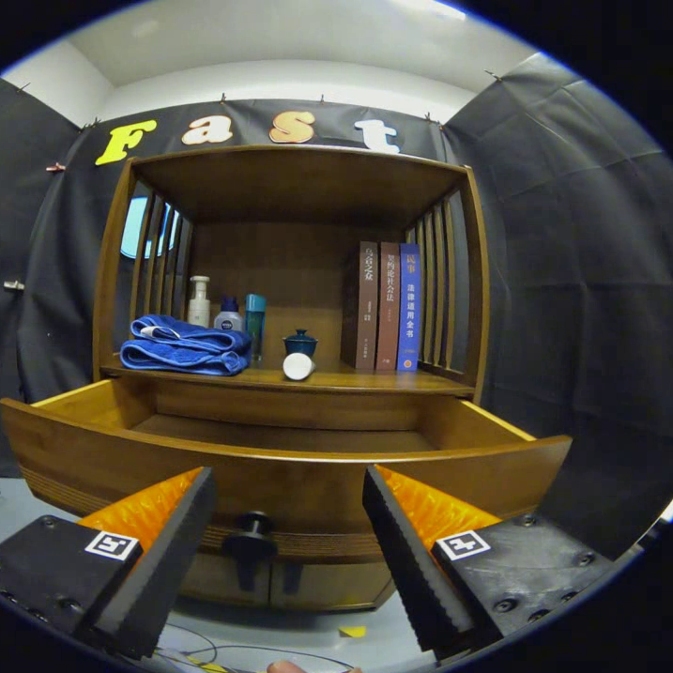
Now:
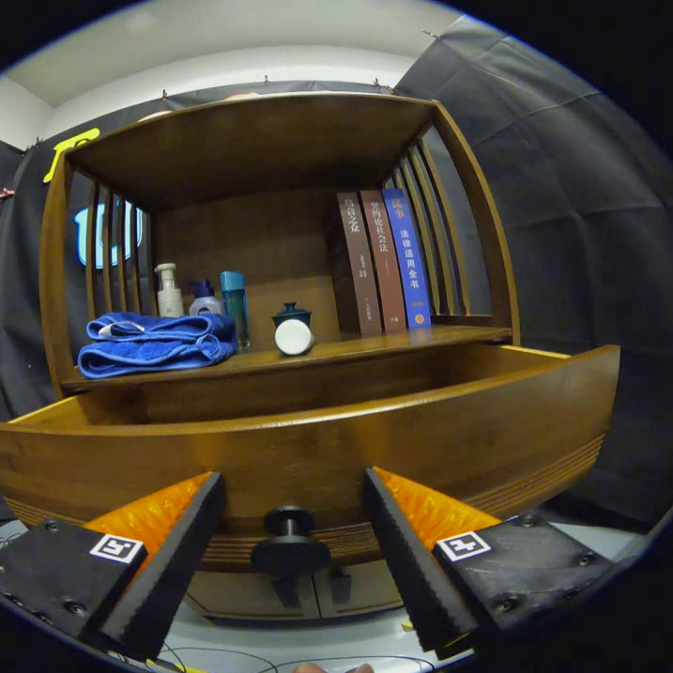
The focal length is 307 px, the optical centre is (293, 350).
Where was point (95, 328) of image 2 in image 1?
[138, 327]
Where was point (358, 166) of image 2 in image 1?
[387, 213]
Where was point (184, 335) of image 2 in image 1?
[212, 347]
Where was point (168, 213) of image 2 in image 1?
[209, 226]
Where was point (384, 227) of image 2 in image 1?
[394, 279]
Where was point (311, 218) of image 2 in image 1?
[334, 256]
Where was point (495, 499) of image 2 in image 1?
hidden
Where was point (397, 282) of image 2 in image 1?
[395, 330]
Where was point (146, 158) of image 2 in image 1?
[203, 180]
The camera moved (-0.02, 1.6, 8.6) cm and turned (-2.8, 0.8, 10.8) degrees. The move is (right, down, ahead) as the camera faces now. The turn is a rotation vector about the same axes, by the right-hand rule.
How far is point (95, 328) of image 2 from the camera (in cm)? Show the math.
Match in image 1: (138, 327)
Lens distortion: too large to triangulate
Estimated depth ~ 32.1 cm
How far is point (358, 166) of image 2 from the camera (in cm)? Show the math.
Match in image 1: (387, 213)
Lens distortion: too large to triangulate
Estimated depth ~ 50.6 cm
